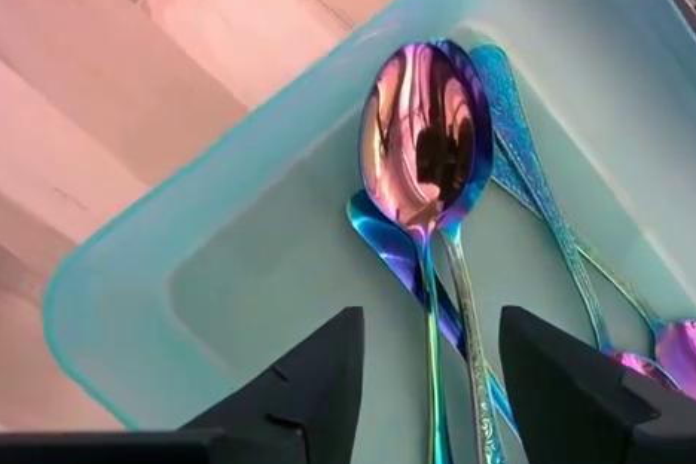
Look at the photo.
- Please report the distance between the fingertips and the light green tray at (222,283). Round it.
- 4 inches
